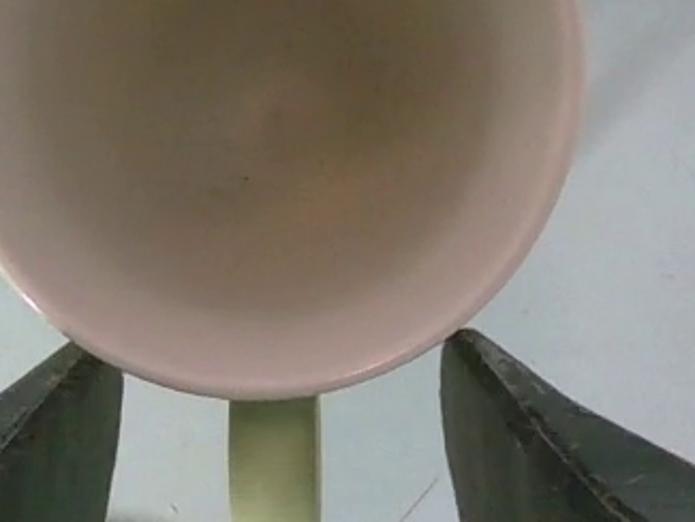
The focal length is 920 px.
Distance from camera: which is greater, pixel (638, 311) or pixel (385, 195)? Use a full sentence. Of pixel (638, 311) and pixel (385, 195), the camera is farther from pixel (638, 311).
Is pixel (379, 366) nearer to the point the photo was taken from than pixel (270, 86)? yes
I'd like the distance from the camera to pixel (28, 170). Use a full sentence. Measured from the camera, pixel (28, 170) is 11.9 centimeters away.
From the camera, how far is pixel (50, 110)? Use a full sentence. The distance from the camera to pixel (50, 110) is 12.4 centimeters.
How far is pixel (390, 358) from me, looking through this camera? Use a full sentence. Measured from the camera, pixel (390, 358) is 11.5 centimeters away.
